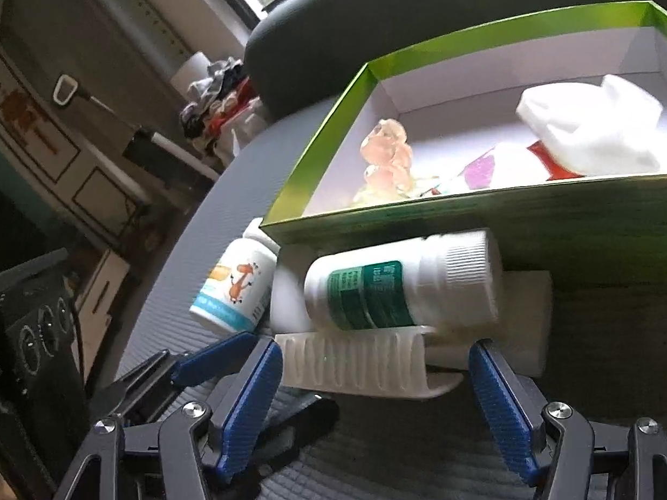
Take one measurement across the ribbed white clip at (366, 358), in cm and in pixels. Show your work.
Actual span ~ 2.6 cm
Edge pixels: (366, 396), (367, 329)
Span in the image = sqrt((367 - 366)**2 + (396 - 329)**2) = 67 px
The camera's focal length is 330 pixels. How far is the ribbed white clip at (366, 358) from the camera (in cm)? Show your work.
Depth = focal length * actual span / span in the image = 330 * 2.6 / 67 = 12.8 cm
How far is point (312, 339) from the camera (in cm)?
14.2
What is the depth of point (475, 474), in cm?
11.2
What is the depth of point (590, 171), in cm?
12.4
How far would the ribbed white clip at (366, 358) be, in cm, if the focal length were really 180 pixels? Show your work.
Depth = focal length * actual span / span in the image = 180 * 2.6 / 67 = 7.0 cm
